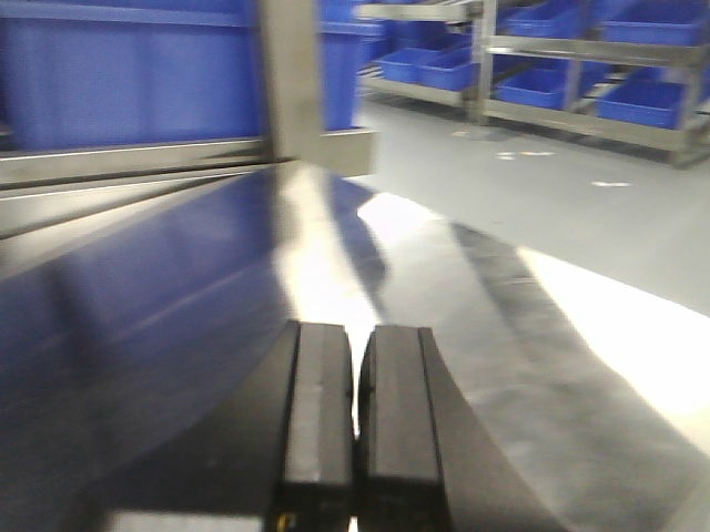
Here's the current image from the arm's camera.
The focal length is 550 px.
camera range to the point at <629, 492> (millimeters)	234
nearest to cam (the point at <405, 374>|the point at <63, 193>)	point at <405, 374>
the steel upright post @ <291, 78> depth (from camera) (millimeters)	663
